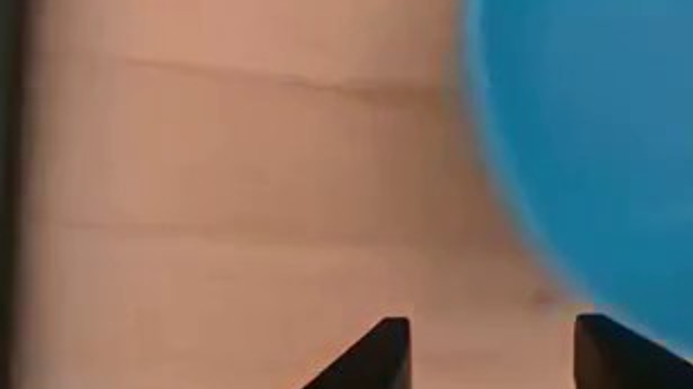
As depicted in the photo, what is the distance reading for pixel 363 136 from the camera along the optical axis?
211mm

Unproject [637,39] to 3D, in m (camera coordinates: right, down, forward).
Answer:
(0.090, -0.048, 0.217)

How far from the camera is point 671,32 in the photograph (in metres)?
0.22

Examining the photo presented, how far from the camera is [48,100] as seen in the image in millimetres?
199

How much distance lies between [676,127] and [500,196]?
6.3cm

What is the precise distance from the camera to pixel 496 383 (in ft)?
0.71

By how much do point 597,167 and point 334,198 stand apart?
8.0cm

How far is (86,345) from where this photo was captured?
20.1 centimetres

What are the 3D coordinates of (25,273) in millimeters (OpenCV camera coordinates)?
(-83, 21, 198)

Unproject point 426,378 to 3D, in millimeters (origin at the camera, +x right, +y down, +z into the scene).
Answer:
(24, 55, 214)

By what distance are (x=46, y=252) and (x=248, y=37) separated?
79 mm

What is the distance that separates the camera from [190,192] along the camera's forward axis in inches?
8.05

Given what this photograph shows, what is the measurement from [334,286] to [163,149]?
0.06 meters

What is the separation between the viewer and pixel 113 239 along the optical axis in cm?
20.1

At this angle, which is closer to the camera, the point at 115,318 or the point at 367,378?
the point at 367,378

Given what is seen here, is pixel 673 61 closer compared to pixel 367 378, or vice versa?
pixel 367 378

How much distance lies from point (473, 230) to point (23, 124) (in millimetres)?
125

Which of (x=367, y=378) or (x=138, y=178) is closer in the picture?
(x=367, y=378)

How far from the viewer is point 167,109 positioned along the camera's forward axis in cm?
20.3

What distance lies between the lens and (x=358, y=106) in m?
0.21

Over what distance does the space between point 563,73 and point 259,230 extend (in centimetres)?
10.1
